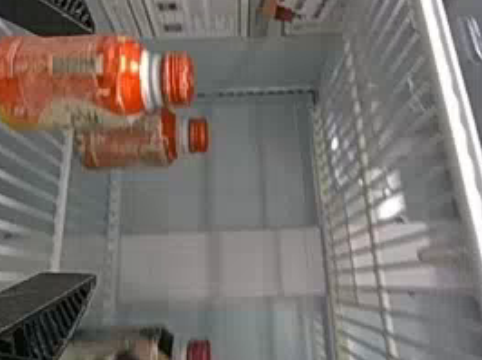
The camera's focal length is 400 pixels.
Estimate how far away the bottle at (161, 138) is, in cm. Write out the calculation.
Physical span ~ 13.2 cm
Endpoints: (79, 160), (207, 126)
Apparent span = sqrt((207 - 79)**2 + (160 - 126)**2) = 132 px
Depth = focal length * physical span / apparent span = 400 * 13.2 / 132 = 40.0 cm
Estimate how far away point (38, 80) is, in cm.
24.8
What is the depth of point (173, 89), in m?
0.270
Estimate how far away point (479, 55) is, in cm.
23.8
